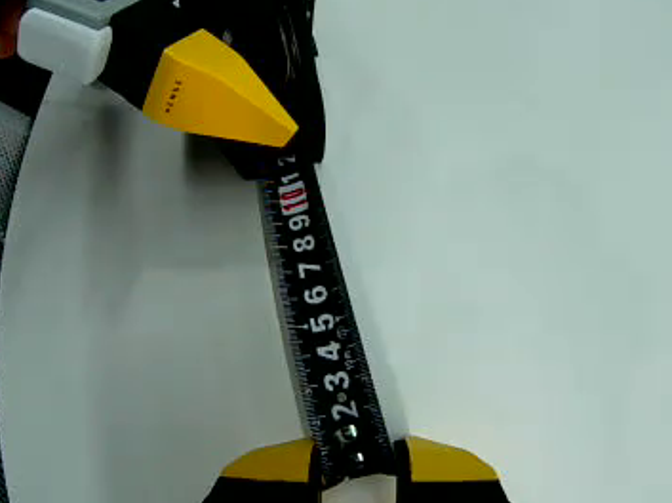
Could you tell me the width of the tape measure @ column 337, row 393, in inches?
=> about 0.8 inches
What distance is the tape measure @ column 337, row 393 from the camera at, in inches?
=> about 4.4 inches
